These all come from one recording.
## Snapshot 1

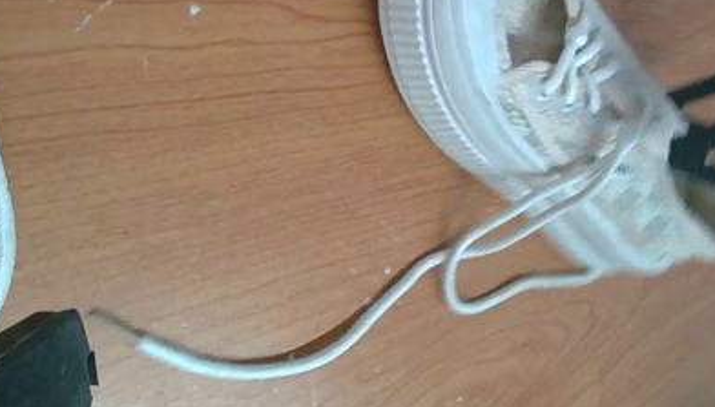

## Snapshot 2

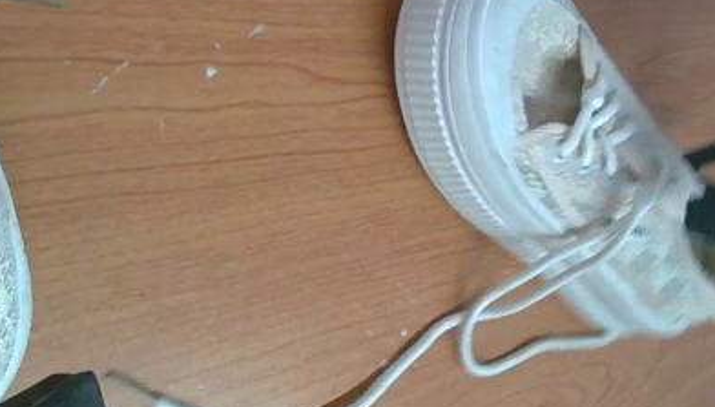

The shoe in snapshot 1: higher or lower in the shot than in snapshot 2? higher
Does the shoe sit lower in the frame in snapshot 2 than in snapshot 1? yes
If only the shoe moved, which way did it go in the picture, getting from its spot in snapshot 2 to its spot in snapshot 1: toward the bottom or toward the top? toward the top
